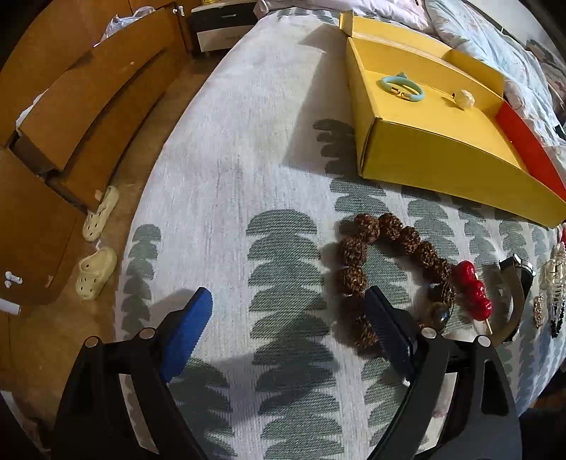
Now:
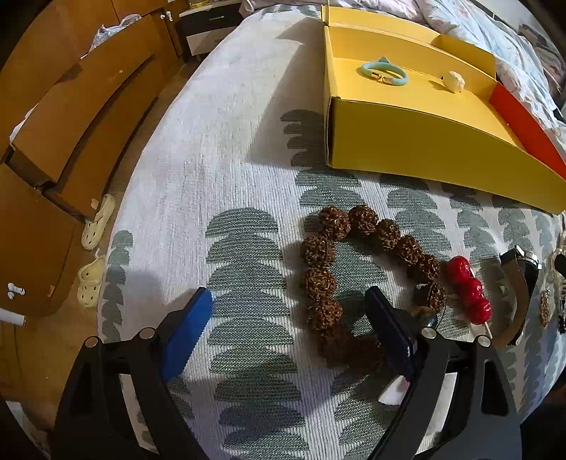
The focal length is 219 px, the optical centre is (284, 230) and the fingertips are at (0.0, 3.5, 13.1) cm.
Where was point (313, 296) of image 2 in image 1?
[349, 291]
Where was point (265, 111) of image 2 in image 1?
[298, 117]
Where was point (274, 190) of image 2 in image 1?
[312, 194]
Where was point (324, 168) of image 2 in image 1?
[355, 178]
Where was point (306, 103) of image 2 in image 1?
[335, 113]
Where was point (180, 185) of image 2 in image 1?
[214, 183]
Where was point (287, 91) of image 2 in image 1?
[316, 99]
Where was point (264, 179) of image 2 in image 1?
[302, 183]
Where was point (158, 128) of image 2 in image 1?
[181, 123]
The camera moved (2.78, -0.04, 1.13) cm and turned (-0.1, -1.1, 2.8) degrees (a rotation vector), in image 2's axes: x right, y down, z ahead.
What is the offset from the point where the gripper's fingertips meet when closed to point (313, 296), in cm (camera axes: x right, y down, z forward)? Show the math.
Same point in image 1: (349, 291)
Lens distortion: too large to triangulate
Estimated depth: about 10.8 cm
Right of the camera: about 1.5 cm
Down from the camera: about 3.4 cm
From the fingertips = (right, down, depth) - fingertips = (1.5, 3.4, 10.8) - (0.0, 3.5, 13.1) = (1.5, -0.1, -2.3) cm
Is that point where the fingertips would close? yes
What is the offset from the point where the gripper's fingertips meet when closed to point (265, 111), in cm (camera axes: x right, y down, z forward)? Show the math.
Same point in image 1: (298, 117)
Lens distortion: too large to triangulate
Estimated depth: about 17.5 cm
Right of the camera: about -1.6 cm
Down from the camera: about -10.7 cm
From the fingertips = (right, down, depth) - fingertips = (-1.6, -10.7, 17.5) - (0.0, 3.5, 13.1) = (-1.6, -14.2, 4.4) cm
Is that point where the fingertips would close? no
